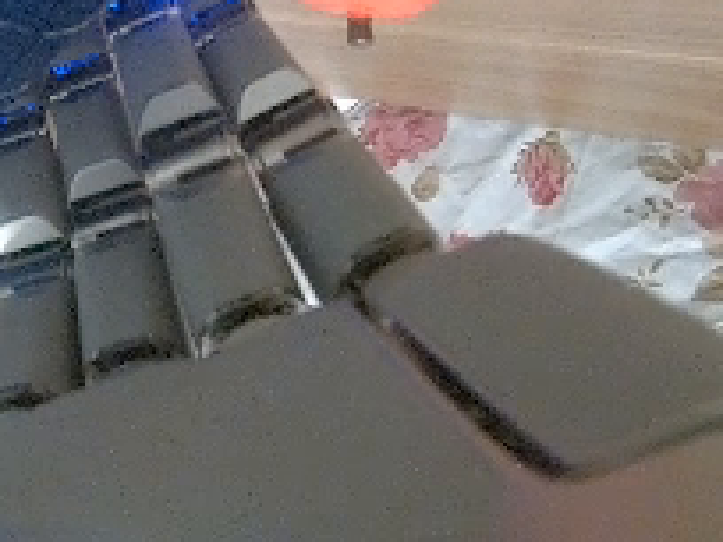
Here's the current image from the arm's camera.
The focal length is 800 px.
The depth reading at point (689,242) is 23.0 inches.
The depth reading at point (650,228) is 23.1 inches.
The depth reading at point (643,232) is 23.1 inches.
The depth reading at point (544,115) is 23.2 inches.
